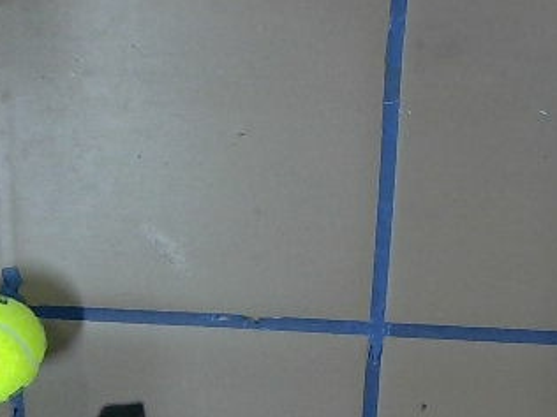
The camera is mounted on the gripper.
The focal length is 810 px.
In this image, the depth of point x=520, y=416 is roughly 56.8 cm.
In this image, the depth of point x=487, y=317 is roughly 54.6 cm.
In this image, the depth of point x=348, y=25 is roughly 48.9 cm.
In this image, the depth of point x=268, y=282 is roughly 55.3 cm.
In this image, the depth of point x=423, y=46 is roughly 48.9 cm.
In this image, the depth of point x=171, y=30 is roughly 50.1 cm.
